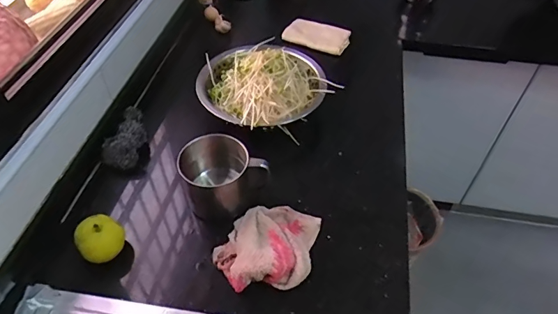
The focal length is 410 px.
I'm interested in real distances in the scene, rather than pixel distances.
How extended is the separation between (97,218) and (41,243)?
0.385 ft

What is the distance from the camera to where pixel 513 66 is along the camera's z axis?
1.167m

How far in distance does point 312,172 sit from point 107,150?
0.387 meters

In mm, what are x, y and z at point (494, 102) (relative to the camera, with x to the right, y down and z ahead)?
(714, -179, 1367)

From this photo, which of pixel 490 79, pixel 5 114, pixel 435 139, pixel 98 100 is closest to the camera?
pixel 5 114

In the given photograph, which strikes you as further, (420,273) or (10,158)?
(420,273)

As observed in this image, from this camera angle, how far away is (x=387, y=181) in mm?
793

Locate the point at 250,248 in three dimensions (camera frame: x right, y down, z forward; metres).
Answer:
(-0.044, 0.139, 0.629)

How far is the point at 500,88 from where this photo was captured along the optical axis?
1280mm

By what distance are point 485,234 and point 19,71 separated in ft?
5.296

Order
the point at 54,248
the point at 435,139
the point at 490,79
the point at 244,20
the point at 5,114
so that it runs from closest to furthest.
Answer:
the point at 5,114 → the point at 54,248 → the point at 490,79 → the point at 244,20 → the point at 435,139

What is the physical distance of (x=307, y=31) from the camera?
3.728 feet

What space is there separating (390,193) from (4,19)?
74.5 cm

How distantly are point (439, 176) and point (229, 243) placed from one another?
4.417ft

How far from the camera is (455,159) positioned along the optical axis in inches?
66.07

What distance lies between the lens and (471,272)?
4.993 feet

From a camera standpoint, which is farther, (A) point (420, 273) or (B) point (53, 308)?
(A) point (420, 273)

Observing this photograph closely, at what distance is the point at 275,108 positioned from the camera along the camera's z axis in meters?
0.819

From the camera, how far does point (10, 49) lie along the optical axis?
69.2 centimetres

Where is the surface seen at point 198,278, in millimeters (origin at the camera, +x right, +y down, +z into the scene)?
(-127, 191, 652)

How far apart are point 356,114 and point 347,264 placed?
13.09 inches

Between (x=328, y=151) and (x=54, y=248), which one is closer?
(x=54, y=248)

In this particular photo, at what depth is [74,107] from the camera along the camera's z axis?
74.5 cm
